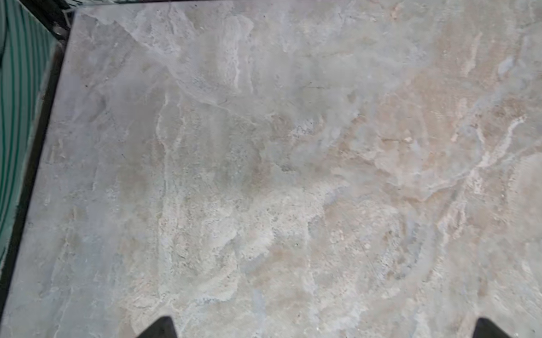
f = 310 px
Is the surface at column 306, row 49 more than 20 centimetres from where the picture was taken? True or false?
True.
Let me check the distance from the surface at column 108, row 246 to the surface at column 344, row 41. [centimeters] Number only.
33.0
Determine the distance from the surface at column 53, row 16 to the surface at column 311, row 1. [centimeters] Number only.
33.6
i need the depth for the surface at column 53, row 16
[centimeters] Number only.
45.0
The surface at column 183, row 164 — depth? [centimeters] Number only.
34.6
